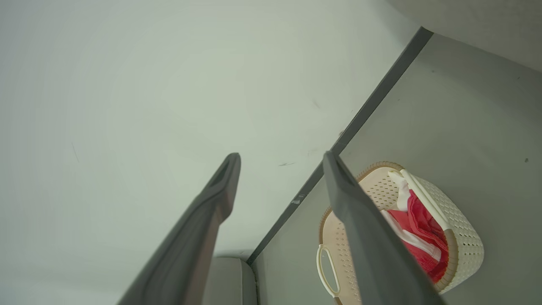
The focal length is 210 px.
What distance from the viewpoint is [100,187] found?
649 millimetres

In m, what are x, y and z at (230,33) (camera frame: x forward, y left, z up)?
(0.460, 0.093, 0.263)

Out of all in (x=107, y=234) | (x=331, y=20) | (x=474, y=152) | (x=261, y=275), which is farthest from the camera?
(x=261, y=275)

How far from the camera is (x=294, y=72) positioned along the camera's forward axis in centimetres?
54.6

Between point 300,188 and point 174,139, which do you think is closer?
point 174,139

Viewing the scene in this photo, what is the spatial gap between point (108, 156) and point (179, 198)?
0.826 ft

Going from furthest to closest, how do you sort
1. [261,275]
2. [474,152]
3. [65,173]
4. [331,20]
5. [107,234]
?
[261,275] → [107,234] → [65,173] → [331,20] → [474,152]

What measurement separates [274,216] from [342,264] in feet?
2.029

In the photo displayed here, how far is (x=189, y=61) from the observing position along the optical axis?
1.602 ft

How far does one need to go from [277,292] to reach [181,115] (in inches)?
35.10

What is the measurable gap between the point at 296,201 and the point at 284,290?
0.398 m

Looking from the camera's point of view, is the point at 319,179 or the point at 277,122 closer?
the point at 277,122

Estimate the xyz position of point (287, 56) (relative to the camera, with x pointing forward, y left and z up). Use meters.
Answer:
(0.516, -0.040, 0.235)

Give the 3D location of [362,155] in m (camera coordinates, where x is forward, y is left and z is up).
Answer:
(0.673, -0.297, -0.014)

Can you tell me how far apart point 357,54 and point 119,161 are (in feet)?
2.438

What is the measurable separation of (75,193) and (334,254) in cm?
80.0

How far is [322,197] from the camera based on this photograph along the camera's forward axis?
83.4 centimetres

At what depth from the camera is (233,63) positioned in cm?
50.9

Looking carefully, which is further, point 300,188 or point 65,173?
point 300,188

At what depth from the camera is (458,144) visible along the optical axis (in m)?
0.421

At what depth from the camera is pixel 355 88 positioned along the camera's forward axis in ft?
1.992

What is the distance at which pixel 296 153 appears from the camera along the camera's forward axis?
2.508 ft

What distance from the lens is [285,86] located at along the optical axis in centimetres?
57.1
